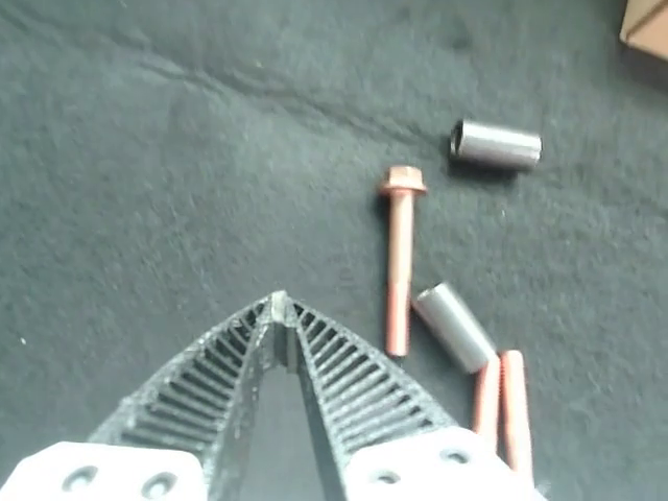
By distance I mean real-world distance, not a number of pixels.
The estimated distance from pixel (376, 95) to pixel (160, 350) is 13 centimeters.
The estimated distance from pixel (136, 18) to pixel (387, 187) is 12 centimeters.
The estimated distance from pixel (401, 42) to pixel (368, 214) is 7 centimeters.
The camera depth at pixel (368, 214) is 19 centimeters.
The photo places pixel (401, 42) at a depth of 20 centimeters.
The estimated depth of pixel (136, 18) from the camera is 19 centimeters.
